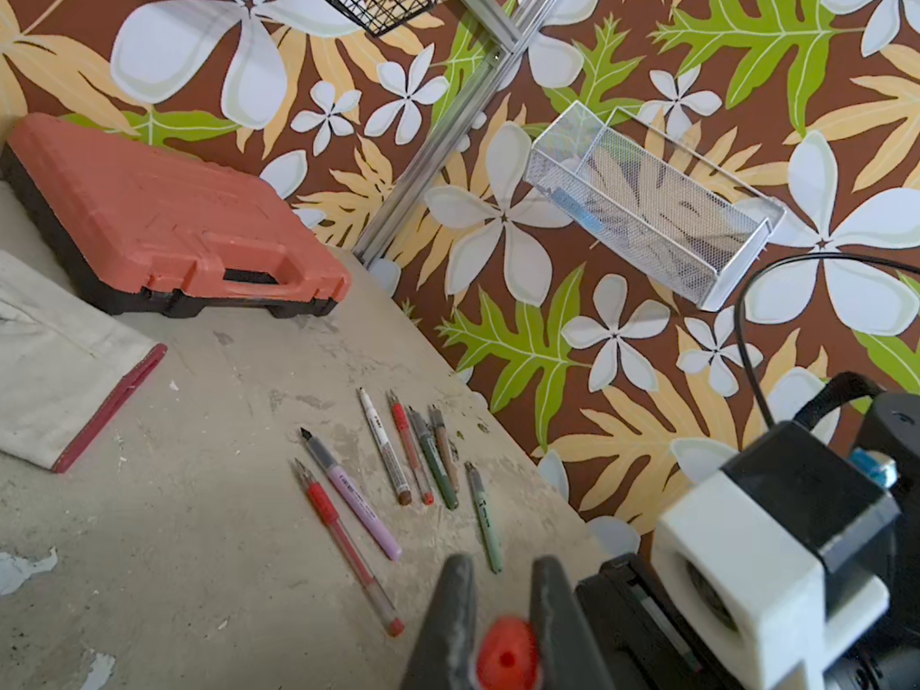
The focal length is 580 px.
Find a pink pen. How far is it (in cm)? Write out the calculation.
Location: (316, 448)
Edge pixels: (302, 428), (398, 558)
Size in pixels = sqrt((398 - 302)^2 + (558 - 428)^2) = 162 px
Actual size ≈ 12.2 cm
Depth = focal length * actual size / size in pixels = 580 * 12.2 / 162 = 43.7 cm
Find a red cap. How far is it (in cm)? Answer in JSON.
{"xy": [506, 664], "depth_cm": 7.3}
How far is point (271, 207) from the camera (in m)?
0.645
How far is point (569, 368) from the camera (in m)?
0.800
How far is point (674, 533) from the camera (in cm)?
13.4
